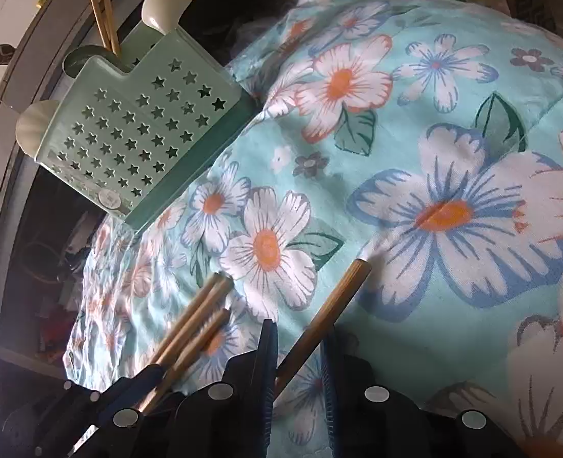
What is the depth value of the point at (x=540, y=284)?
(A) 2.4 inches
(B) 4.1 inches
A
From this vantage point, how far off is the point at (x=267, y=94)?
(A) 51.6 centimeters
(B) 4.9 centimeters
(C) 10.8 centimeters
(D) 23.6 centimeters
D
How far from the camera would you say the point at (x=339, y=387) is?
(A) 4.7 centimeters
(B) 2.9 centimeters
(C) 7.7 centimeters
C
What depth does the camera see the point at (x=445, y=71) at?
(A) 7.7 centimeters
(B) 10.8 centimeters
B
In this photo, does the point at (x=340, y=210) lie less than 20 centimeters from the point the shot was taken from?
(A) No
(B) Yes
B
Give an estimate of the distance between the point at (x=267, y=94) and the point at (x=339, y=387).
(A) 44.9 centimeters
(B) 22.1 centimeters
B
